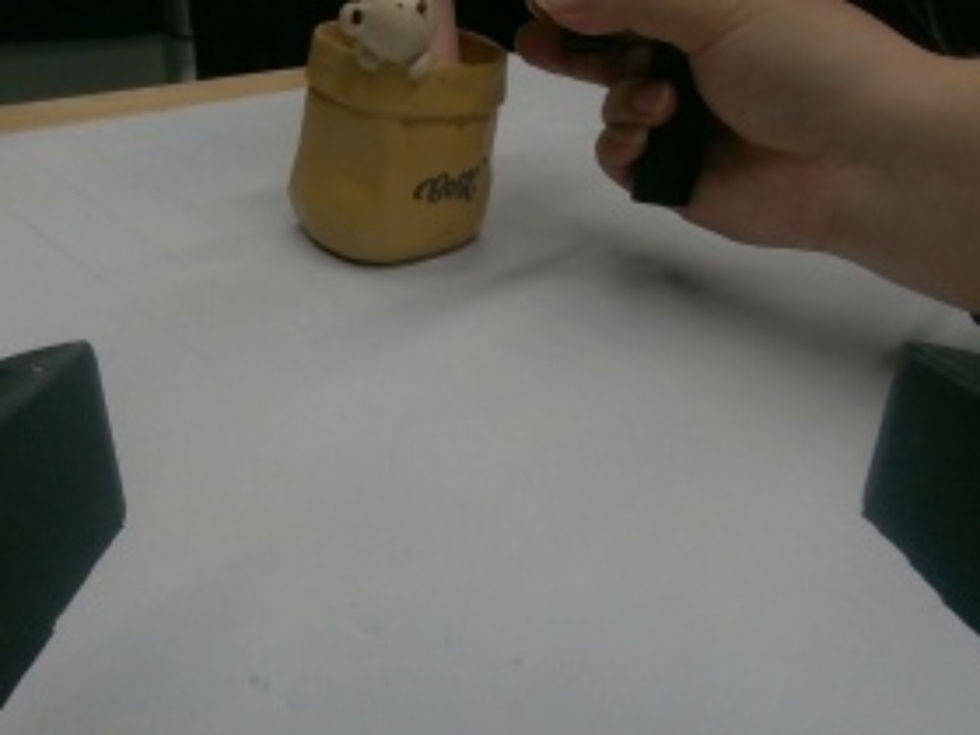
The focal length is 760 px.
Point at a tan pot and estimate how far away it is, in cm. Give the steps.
Position in the image: (390, 180)
Edges: (302, 130), (489, 158)
Apparent size = sqrt((489 - 302)^2 + (158 - 130)^2) = 189 px
True size: about 7.3 cm
Distance from the camera = focal length * true size / apparent size = 760 * 7.3 / 189 = 29.4 cm
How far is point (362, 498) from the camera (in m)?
0.206
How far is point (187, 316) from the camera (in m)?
0.264
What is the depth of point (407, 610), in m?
0.178
